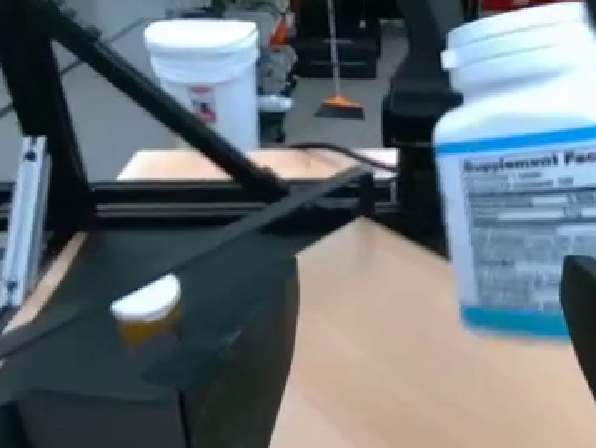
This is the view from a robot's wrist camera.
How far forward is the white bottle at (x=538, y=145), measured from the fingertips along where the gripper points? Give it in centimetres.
To be level with the white bottle at (x=538, y=145), the gripper must still advance 2.6 centimetres.
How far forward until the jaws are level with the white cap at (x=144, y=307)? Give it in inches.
Depth-wise, along the approach, the white cap at (x=144, y=307) lies in front of the fingers by 8.4 inches.
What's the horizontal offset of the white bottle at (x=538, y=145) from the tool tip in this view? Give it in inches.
To be in line with the white bottle at (x=538, y=145), the fingertips should slide 1.1 inches to the right.
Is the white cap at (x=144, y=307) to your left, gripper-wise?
yep
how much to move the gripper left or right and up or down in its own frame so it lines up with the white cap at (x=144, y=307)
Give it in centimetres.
The sideways and vertical offset from the gripper's axis to the white cap at (x=144, y=307) is 16.7 centimetres to the left and 14.8 centimetres down.
